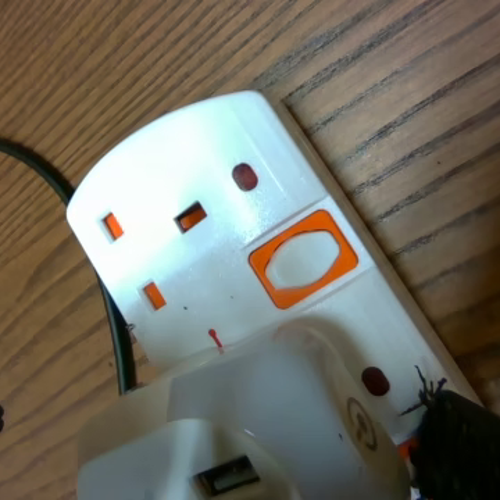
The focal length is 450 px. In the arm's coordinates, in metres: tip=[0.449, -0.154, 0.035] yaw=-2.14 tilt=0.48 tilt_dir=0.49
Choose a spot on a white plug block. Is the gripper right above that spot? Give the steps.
White plug block: at (239, 415)
Where the gripper would land: (205, 413)
Offset right in the picture ≈ 0.012 m
Offset up in the picture ≈ 0.009 m
Picture right, in the arm's axes = (cos(yaw), sin(yaw)) = (cos(-2.14), sin(-2.14)) = (-0.539, -0.842)
Picture up, in the arm's axes = (-sin(yaw), cos(yaw)) = (0.842, -0.539)
Move = offset right × picture right + offset up × picture up = 0.012 × (-0.539, -0.842) + 0.009 × (0.842, -0.539) = (0.001, -0.015) m
Goal = tip + move = (0.449, -0.154) + (0.001, -0.015) = (0.450, -0.169) m
Distance to move = √(0.001² + (-0.015)²) = 0.015 m
Lined up (within 0.02 m)? 0.015 < 0.02, so yes
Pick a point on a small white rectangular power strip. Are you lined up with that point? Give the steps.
Small white rectangular power strip: at (227, 238)
Where the gripper would land: (205, 413)
Offset right in the picture ≈ -0.004 m
Offset up in the picture ≈ 0.034 m
Picture right, in the arm's axes = (cos(yaw), sin(yaw)) = (cos(-2.14), sin(-2.14)) = (-0.539, -0.842)
Picture up, in the arm's axes = (-sin(yaw), cos(yaw)) = (0.842, -0.539)
Move = offset right × picture right + offset up × picture up = -0.004 × (-0.539, -0.842) + 0.034 × (0.842, -0.539) = (0.031, -0.015) m
Goal = tip + move = (0.449, -0.154) + (0.031, -0.015) = (0.480, -0.169) m
Distance to move = √(0.031² + (-0.015)²) = 0.034 m
Lined up (within 0.02 m)? 0.034 ≥ 0.02, so no
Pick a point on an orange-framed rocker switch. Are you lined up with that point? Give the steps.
Orange-framed rocker switch: at (296, 257)
Where the gripper would land: (205, 413)
Offset right in the picture ≈ 0.013 m
Offset up in the picture ≈ 0.031 m
Picture right, in the arm's axes = (cos(yaw), sin(yaw)) = (cos(-2.14), sin(-2.14)) = (-0.539, -0.842)
Picture up, in the arm's axes = (-sin(yaw), cos(yaw)) = (0.842, -0.539)
Move = offset right × picture right + offset up × picture up = 0.013 × (-0.539, -0.842) + 0.031 × (0.842, -0.539) = (0.019, -0.028) m
Goal = tip + move = (0.449, -0.154) + (0.019, -0.028) = (0.468, -0.182) m
Distance to move = √(0.019² + (-0.028)²) = 0.034 m
Lined up (within 0.02 m)? 0.034 ≥ 0.02, so no
